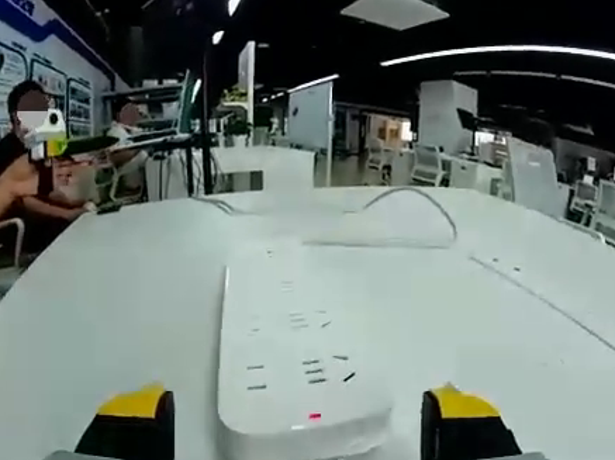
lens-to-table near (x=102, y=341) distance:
167 mm.
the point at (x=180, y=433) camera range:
110 mm.
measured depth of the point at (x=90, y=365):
142 mm.
